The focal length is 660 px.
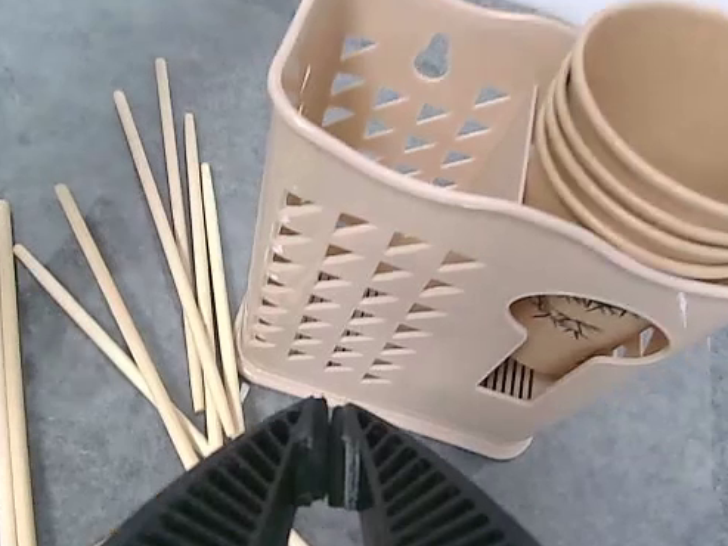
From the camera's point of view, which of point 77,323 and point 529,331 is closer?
point 529,331

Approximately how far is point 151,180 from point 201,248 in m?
0.04

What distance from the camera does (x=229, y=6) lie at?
362mm

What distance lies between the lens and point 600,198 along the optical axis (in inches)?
6.41

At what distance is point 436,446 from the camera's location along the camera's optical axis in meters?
0.28

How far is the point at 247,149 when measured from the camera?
326 mm

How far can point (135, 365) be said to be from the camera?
271mm

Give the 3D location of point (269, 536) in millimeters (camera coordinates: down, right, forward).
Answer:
(39, -14, 98)

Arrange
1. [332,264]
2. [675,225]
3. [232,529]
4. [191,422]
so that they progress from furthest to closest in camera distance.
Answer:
[191,422] > [332,264] > [675,225] > [232,529]

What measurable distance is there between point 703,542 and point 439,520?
0.25 m

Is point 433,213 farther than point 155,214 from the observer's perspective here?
No

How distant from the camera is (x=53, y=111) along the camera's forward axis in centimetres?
31.5

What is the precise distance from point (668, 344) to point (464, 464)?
116 millimetres

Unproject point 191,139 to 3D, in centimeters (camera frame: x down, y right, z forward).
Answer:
(-6.3, -8.1, 31.9)

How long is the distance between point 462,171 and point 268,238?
105mm

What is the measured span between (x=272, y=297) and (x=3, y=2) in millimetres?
229

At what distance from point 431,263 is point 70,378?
0.16m

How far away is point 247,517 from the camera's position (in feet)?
0.32

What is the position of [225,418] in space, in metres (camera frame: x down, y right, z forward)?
(0.057, -0.055, 0.262)

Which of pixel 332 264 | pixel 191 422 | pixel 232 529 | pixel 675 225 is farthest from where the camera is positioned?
pixel 191 422

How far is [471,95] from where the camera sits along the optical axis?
0.785 ft

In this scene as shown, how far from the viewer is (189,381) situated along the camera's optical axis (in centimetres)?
27.3
